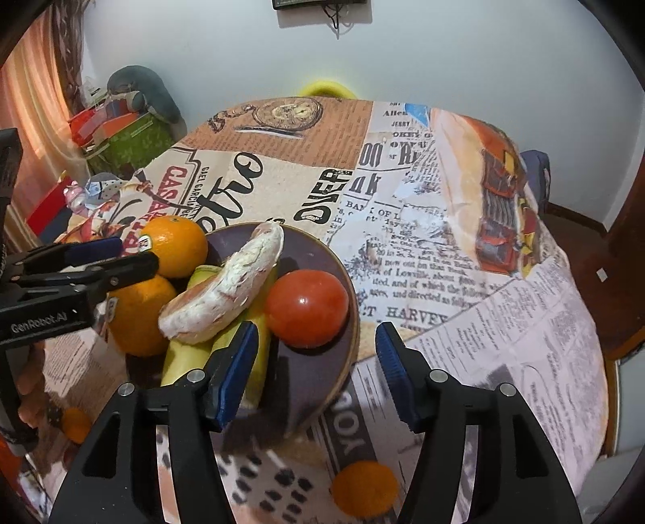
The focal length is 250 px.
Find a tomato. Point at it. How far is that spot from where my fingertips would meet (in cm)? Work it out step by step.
Where the fingertips would meet: at (317, 335), depth: about 12.9 cm
Tomato: at (307, 302), depth: about 13.4 cm
Ahead = object depth - fingertip depth = 13.4 - 12.9 = 0.5 cm
Right of the fingertips: about -0.5 cm
Down from the fingertips: about -1.7 cm
Straight-line distance = sqrt(ahead^2 + right^2 + down^2) = sqrt(0.5^2 + (-0.5)^2 + (-1.7)^2) = 1.8 cm
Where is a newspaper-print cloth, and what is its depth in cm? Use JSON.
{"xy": [419, 197], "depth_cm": 27.0}
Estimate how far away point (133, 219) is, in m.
0.283
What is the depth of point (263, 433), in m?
0.121
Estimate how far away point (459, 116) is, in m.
0.326
